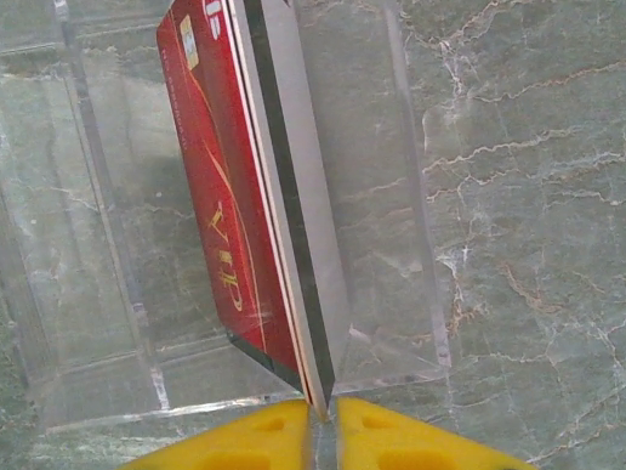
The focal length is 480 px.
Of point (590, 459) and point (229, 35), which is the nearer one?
point (229, 35)

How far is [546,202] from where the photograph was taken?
17.0cm

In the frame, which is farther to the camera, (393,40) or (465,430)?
(465,430)

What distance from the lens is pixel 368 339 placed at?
6.69 inches

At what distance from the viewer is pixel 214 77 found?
92 millimetres

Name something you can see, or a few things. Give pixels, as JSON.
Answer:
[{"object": "clear rack", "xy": [87, 258]}]

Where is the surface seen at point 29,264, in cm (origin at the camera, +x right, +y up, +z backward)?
(-9.2, -0.9, -15.5)

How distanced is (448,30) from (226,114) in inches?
4.00

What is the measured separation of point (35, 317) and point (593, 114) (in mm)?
205

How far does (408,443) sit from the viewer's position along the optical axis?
71 mm

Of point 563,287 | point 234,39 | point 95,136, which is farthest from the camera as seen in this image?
point 563,287

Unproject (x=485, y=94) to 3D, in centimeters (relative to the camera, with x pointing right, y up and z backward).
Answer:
(6.0, 4.8, -16.2)

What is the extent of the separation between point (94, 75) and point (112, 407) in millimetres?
110

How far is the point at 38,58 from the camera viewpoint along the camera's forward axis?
0.147 meters

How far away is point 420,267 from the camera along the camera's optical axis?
0.168 metres

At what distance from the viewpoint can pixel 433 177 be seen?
164 mm

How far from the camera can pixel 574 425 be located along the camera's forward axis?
18.4 cm

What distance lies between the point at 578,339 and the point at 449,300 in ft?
0.182
